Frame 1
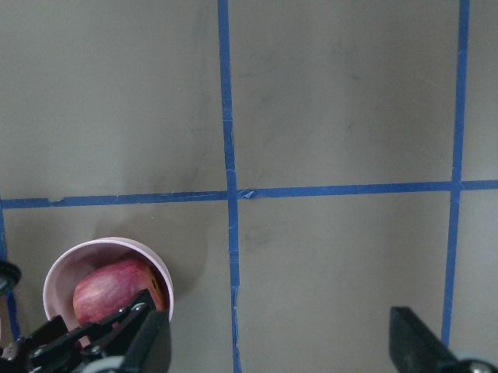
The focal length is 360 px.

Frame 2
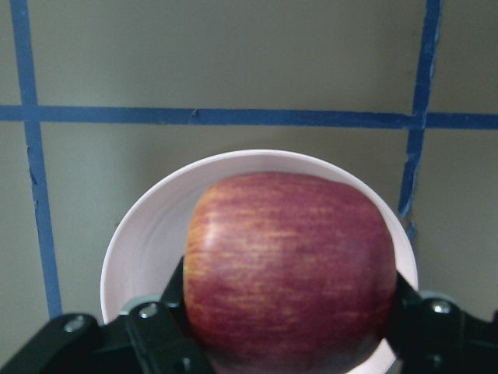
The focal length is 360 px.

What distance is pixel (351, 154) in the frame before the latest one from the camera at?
roughly 366 millimetres

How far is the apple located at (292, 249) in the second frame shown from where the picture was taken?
roughly 122 millimetres

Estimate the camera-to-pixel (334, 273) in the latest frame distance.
roughly 118 millimetres

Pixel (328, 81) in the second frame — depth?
roughly 218 millimetres

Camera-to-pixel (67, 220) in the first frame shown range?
roughly 371 millimetres

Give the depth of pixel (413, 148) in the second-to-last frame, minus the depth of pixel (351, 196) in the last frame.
233 millimetres

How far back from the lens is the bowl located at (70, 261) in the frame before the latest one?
roughly 339 millimetres

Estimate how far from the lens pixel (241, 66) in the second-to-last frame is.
roughly 349 millimetres

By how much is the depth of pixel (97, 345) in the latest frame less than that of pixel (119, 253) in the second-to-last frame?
268 millimetres

